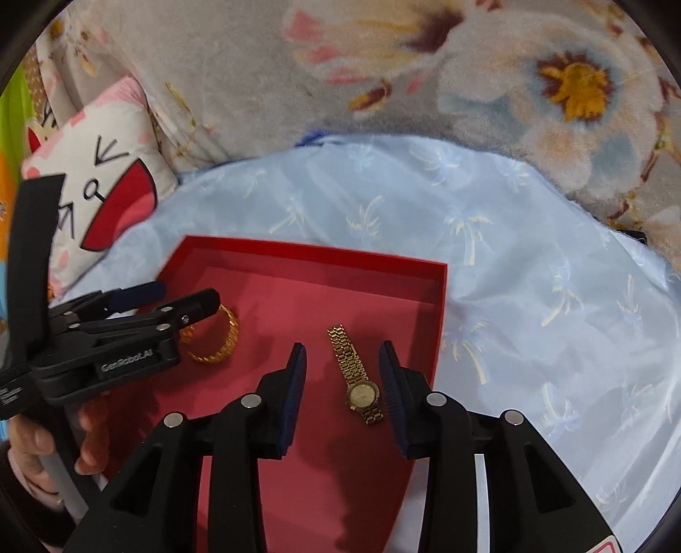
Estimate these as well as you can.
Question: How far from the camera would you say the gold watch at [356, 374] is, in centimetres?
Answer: about 17.5 cm

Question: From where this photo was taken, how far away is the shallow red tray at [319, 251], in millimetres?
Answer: about 189 mm

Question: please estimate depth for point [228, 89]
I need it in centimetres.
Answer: about 24.3 cm

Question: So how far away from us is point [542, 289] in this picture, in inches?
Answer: about 6.2 in

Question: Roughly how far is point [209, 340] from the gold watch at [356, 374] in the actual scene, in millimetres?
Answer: about 135 mm

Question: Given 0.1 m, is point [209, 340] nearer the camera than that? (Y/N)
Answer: N

